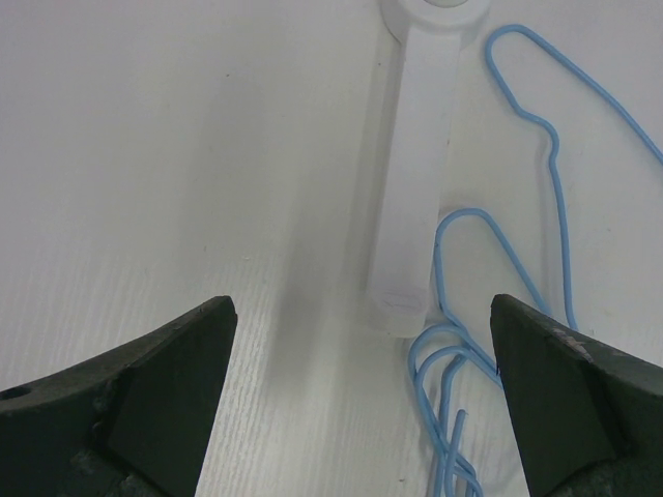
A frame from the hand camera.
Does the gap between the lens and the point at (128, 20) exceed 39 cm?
No.

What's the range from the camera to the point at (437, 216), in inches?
Approximately 8.8 in.

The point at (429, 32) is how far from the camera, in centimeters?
Maybe 23.4 cm.

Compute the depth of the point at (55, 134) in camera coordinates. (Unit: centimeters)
Around 24.9 cm.

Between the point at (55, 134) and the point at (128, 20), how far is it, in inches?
I'd say 3.0 in.

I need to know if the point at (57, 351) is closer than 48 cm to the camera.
Yes.

